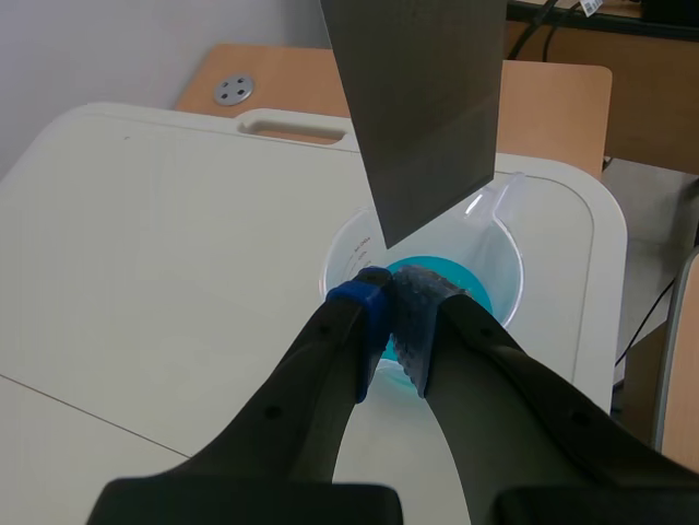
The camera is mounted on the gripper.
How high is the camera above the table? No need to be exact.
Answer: 27 cm
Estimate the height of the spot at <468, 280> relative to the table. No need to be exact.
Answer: 3 cm
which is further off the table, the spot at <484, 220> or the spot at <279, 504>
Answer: the spot at <279, 504>
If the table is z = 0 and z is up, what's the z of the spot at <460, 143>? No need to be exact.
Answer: 16 cm
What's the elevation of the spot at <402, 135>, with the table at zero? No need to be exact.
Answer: 17 cm
